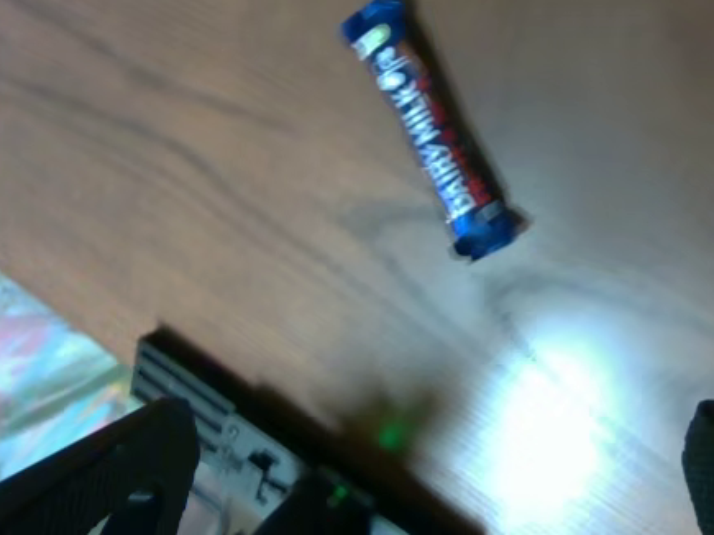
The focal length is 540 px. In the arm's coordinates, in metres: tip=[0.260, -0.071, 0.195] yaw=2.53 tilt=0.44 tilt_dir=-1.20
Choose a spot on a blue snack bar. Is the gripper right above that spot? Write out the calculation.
Blue snack bar: at (481, 220)
Spot straight below the gripper: (576, 226)
Error right in the picture ~ -0.046 m
Error up in the picture ~ 0.003 m
Picture right, in the arm's axes = (cos(yaw), sin(yaw)) = (cos(2.53), sin(2.53)) = (-0.819, 0.574)
Picture up, in the arm's axes = (-sin(yaw), cos(yaw)) = (-0.574, -0.819)
Move = error right * picture right + error up * picture up = -0.046 * (-0.819, 0.574) + 0.003 * (-0.574, -0.819) = (0.036, -0.029) m
New position = tip + move = (0.260, -0.071) + (0.036, -0.029) = (0.296, -0.100) m
Length of the move = sqrt(0.036**2 + (-0.029)**2) = 0.046 m
Lined up (within 0.02 m)? 0.046 >= 0.02, so no
